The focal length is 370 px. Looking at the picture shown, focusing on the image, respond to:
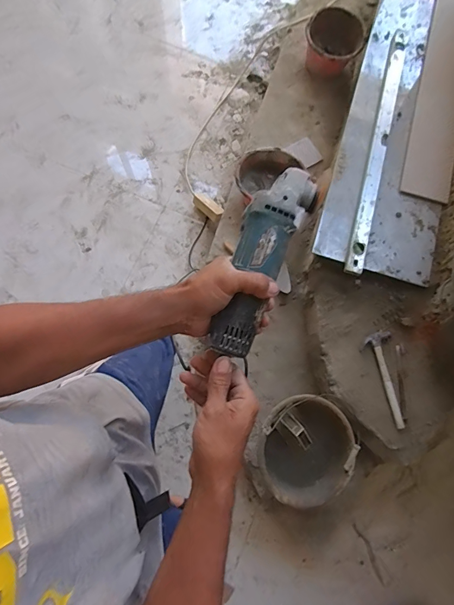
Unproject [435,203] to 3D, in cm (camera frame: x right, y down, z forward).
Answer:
(67.5, -32.0, 118.3)

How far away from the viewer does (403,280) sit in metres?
1.130

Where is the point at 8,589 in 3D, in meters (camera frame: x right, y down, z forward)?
(-0.121, 0.158, 0.202)

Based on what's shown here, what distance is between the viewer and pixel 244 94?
1.723 meters

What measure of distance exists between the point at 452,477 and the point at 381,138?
1291mm

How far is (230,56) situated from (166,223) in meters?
0.907

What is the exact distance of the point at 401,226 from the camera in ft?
3.819

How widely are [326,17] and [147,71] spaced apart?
817 millimetres

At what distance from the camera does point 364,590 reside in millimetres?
1238

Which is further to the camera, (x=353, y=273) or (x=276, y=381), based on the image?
(x=276, y=381)

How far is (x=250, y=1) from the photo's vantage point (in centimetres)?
183.1

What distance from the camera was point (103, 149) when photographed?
1.640 m

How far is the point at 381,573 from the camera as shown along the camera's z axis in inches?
49.79

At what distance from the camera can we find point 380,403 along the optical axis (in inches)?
41.63

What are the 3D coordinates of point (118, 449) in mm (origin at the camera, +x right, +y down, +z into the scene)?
(-158, 214, 533)

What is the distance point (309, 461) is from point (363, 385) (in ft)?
0.907

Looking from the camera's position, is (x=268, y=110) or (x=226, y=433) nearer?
(x=226, y=433)

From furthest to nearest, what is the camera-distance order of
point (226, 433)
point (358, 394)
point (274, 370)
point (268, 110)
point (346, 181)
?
1. point (268, 110)
2. point (274, 370)
3. point (346, 181)
4. point (358, 394)
5. point (226, 433)

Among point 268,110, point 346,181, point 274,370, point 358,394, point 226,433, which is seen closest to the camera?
point 226,433

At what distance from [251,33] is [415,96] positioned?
0.953 meters

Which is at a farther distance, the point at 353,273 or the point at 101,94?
the point at 101,94

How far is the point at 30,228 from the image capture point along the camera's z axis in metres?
1.532

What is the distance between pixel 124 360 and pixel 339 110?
1.339 metres
